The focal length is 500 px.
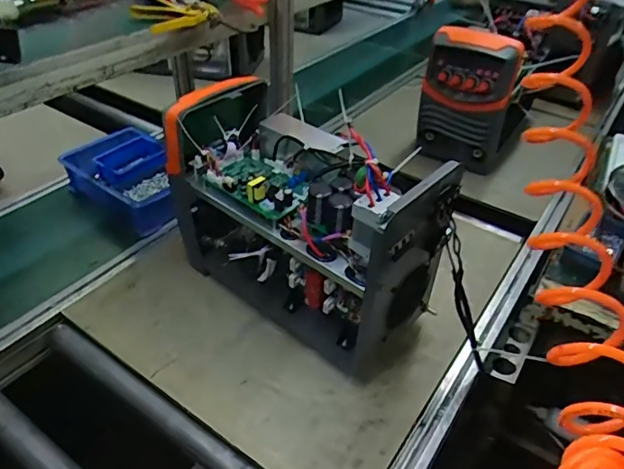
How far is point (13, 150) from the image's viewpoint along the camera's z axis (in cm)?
141.2

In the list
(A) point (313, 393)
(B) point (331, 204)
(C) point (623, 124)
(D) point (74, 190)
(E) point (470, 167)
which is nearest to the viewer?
(B) point (331, 204)

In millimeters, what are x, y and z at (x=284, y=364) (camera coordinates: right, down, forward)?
(-45, 212, 820)

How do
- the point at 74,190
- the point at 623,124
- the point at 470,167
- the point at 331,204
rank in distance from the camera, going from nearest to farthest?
1. the point at 331,204
2. the point at 74,190
3. the point at 470,167
4. the point at 623,124

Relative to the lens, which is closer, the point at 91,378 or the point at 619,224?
the point at 91,378

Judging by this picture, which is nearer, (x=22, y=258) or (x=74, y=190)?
(x=22, y=258)

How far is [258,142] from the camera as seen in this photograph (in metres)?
0.871

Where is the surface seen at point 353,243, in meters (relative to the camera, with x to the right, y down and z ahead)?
(0.055, 0.013, 0.669)

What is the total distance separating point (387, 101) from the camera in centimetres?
126.6

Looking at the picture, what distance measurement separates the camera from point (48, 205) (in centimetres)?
111.2

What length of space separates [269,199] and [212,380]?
29.4 centimetres

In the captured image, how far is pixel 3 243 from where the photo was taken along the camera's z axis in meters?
1.013

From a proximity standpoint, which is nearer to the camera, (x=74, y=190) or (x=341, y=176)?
(x=341, y=176)

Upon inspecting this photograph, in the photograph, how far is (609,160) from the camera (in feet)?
5.231

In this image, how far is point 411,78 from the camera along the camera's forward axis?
185.6cm

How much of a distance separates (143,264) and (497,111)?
845mm

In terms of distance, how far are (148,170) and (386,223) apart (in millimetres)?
680

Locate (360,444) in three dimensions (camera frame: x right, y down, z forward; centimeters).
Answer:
(6.8, 29.6, 71.1)

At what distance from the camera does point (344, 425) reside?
0.735 m

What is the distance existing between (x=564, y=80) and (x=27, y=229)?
1021mm

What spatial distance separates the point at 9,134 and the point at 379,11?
1.590 metres

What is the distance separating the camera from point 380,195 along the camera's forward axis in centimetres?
64.4

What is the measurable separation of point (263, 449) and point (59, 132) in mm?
1121
